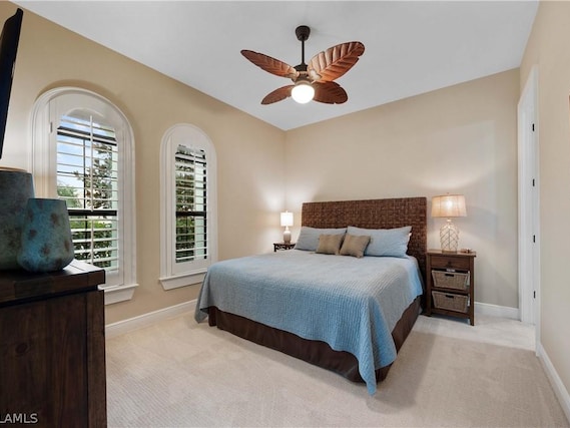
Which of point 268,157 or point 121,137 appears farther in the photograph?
point 268,157

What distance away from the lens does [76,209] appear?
2.47 m

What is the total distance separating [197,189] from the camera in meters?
3.56

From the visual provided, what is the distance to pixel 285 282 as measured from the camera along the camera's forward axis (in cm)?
227

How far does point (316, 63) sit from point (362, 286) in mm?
1820

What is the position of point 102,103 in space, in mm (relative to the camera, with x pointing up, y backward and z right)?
(1109, -2646, -1835)

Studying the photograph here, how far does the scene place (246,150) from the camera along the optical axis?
4331 mm

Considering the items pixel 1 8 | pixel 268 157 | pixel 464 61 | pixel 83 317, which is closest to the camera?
pixel 83 317

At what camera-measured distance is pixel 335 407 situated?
65.5 inches

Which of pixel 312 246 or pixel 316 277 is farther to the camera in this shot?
pixel 312 246

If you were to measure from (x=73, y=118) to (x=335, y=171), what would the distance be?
3.50 m

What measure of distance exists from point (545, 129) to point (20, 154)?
4188mm

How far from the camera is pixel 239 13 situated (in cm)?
226

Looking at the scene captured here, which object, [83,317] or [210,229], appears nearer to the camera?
[83,317]

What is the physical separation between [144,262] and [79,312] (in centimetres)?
246

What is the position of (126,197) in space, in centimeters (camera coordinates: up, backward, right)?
(17, -281, -169)

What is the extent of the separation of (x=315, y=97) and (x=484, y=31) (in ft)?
5.53

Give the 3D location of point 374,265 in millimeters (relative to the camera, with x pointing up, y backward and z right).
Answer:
(-531, -2698, 927)

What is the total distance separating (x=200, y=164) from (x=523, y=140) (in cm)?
386

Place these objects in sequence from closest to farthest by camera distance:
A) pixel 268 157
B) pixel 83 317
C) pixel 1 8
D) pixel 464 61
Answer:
1. pixel 83 317
2. pixel 1 8
3. pixel 464 61
4. pixel 268 157

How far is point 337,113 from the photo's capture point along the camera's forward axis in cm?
434

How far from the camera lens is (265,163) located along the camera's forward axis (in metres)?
4.73

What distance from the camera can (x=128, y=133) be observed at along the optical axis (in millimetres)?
2840
